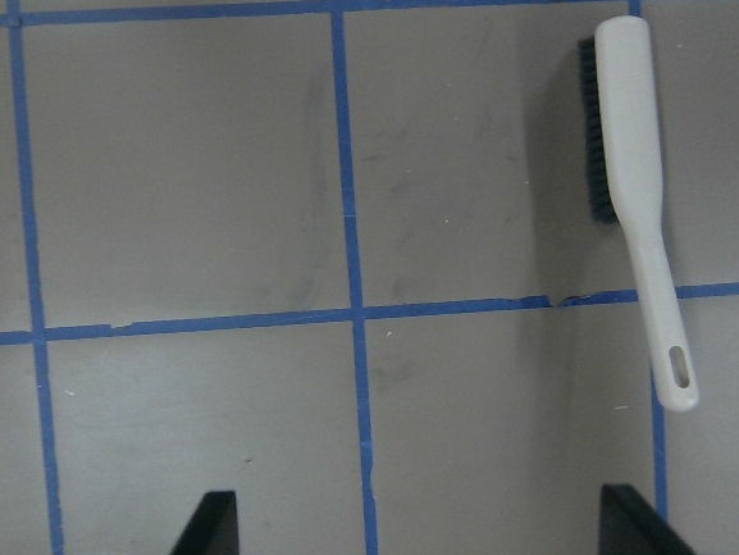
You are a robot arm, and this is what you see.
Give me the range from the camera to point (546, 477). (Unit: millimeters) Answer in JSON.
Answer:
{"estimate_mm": 473}
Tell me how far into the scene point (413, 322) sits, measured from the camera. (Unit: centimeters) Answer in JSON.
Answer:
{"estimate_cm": 46.5}
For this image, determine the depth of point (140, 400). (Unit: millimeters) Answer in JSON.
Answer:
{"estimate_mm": 457}
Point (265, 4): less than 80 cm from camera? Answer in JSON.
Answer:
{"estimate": true}
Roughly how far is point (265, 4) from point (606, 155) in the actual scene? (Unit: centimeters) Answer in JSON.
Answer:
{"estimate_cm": 27.7}
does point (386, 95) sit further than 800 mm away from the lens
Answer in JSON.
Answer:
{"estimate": false}
